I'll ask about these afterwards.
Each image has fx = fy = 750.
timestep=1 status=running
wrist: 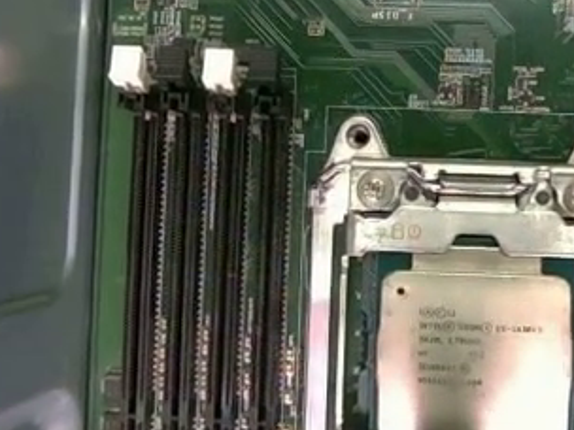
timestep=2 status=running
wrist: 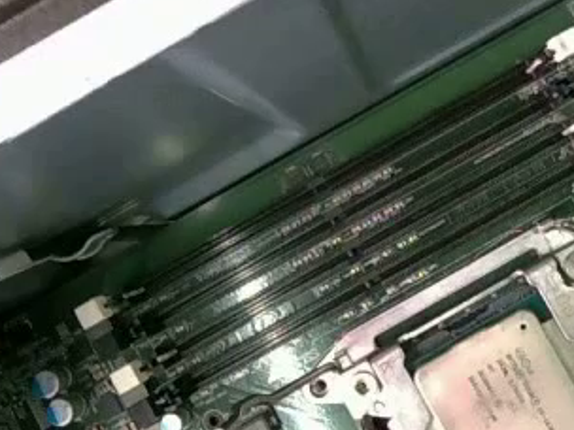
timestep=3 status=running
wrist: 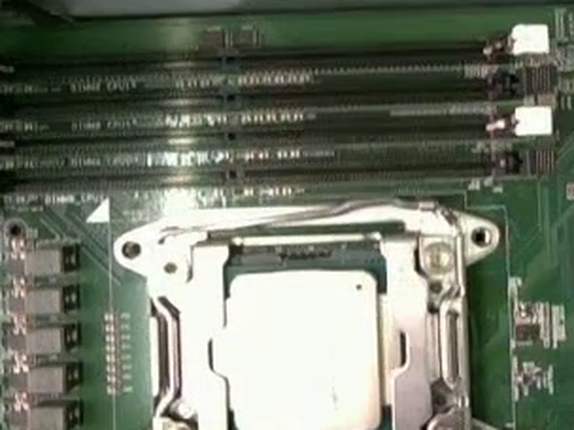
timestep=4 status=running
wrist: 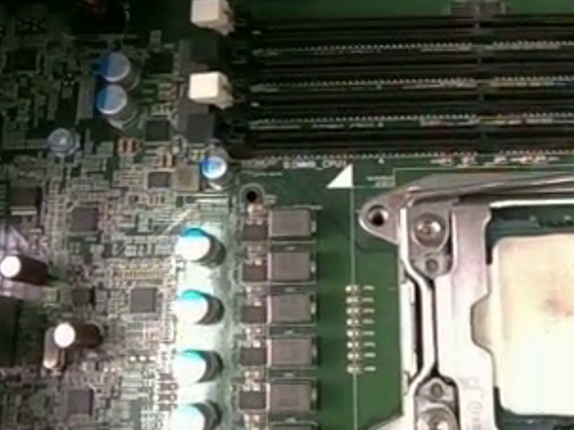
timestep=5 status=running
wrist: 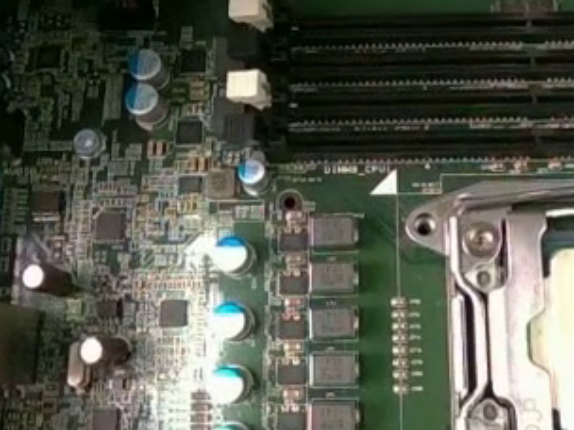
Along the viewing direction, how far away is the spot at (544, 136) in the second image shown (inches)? around 8.0 inches
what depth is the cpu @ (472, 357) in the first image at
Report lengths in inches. around 6.4 inches
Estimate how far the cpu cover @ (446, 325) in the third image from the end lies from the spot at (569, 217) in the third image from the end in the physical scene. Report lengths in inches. around 1.7 inches
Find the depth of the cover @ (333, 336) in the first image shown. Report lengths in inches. around 6.9 inches
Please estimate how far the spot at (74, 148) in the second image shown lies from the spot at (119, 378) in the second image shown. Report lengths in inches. around 3.7 inches
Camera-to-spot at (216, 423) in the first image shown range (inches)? around 7.0 inches
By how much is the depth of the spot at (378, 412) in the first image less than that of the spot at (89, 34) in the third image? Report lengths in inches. 1.7 inches
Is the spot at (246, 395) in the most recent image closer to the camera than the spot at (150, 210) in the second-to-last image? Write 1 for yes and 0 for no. 1
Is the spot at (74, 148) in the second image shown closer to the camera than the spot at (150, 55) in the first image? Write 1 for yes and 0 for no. 1
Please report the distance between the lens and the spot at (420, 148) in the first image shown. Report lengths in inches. around 6.8 inches
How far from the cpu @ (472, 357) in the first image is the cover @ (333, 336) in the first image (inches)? around 1.3 inches
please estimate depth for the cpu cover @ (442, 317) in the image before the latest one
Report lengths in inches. around 6.9 inches
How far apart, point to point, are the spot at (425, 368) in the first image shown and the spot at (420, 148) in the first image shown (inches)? around 2.0 inches
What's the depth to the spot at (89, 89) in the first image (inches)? around 7.2 inches
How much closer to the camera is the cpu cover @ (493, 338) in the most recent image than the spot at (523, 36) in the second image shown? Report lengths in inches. 1.7 inches
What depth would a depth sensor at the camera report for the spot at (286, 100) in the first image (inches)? around 6.9 inches
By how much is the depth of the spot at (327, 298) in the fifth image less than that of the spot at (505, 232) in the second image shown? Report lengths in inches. 1.4 inches
